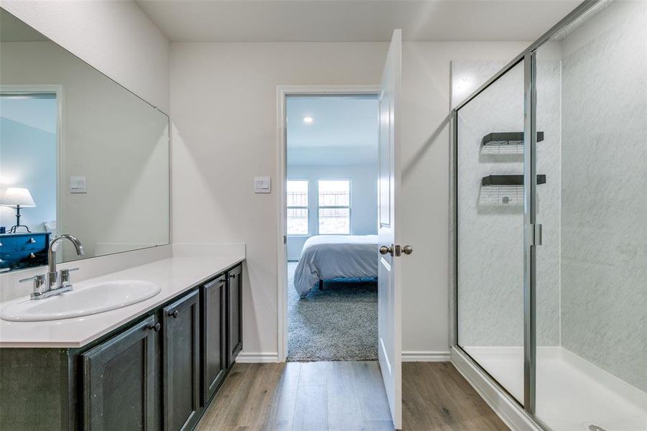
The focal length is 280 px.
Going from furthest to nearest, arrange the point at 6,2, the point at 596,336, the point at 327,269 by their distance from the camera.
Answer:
the point at 327,269 > the point at 596,336 > the point at 6,2

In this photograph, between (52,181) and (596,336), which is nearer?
(52,181)

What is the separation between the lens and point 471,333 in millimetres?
2113

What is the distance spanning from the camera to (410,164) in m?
2.16

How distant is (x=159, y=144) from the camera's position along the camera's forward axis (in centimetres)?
204

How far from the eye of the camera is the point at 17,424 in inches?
29.4

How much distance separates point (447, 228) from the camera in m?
2.17

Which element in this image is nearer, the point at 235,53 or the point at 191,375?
the point at 191,375

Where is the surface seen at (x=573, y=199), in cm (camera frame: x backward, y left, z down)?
(-187, -169, -11)

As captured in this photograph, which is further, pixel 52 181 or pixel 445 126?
pixel 445 126

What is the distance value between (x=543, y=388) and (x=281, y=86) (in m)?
2.58

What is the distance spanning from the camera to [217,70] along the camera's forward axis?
2.16m

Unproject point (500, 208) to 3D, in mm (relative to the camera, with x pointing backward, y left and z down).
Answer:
(-2084, -1327, -51)

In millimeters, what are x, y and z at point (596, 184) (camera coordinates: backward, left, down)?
(-1785, -1756, -201)

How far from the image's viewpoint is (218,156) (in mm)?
2158

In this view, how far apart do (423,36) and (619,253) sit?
1.94 metres

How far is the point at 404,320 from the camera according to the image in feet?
7.10

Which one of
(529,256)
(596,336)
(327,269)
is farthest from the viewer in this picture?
(327,269)

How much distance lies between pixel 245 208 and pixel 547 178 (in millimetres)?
2098

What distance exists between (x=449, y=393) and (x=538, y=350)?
71 centimetres

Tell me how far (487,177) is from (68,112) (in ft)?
8.44

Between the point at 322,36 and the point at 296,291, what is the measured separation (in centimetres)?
296

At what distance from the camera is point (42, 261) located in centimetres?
116
